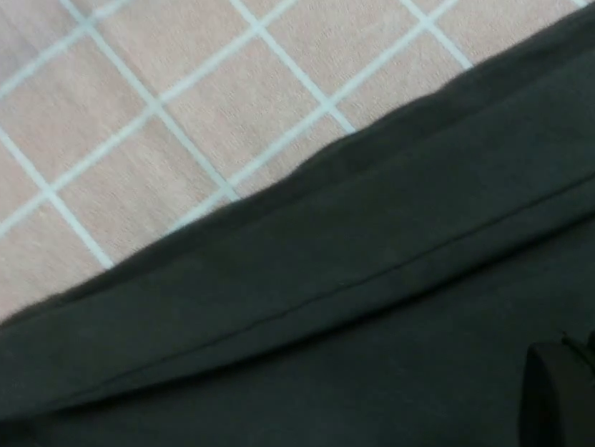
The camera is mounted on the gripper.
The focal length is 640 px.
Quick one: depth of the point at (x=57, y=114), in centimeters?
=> 23.0cm
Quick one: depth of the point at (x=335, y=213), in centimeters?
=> 20.2cm
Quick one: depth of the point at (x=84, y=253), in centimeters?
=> 22.1cm
